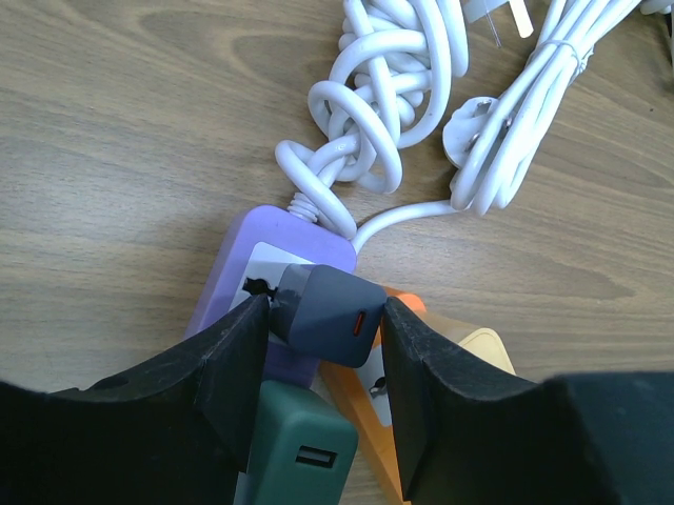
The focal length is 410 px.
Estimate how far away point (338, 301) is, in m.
0.131
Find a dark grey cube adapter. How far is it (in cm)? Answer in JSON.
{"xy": [326, 309], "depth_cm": 13.0}
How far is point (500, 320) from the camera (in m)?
0.237
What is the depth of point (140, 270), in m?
0.166
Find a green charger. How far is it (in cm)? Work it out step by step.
Pixel: (305, 444)
Opposite edges: (253, 441), (352, 457)
Size in the image = √((352 - 253)² + (457 - 441)²) = 100 px
True size ≈ 2.9 cm
Distance from the camera = focal length × true size / size in the image = 410 × 2.9 / 100 = 11.9 cm
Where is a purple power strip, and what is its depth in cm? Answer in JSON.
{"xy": [265, 237], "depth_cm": 15.2}
